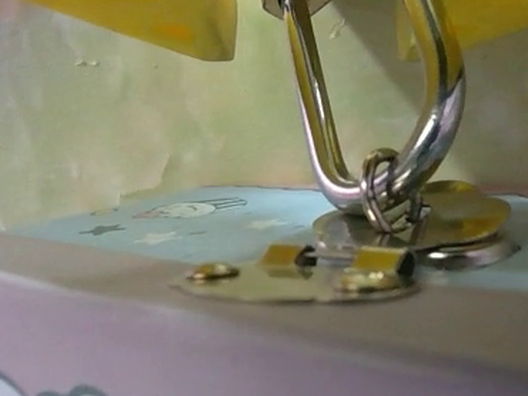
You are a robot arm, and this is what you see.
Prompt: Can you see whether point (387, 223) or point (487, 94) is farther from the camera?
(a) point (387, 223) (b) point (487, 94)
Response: b

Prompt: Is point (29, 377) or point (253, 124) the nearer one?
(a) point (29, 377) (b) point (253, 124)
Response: a

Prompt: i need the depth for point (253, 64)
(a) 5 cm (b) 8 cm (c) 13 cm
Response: c

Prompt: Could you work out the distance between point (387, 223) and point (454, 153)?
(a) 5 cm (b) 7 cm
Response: a

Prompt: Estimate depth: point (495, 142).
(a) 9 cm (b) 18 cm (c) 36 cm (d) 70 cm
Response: a

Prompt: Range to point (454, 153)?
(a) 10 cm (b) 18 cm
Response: a

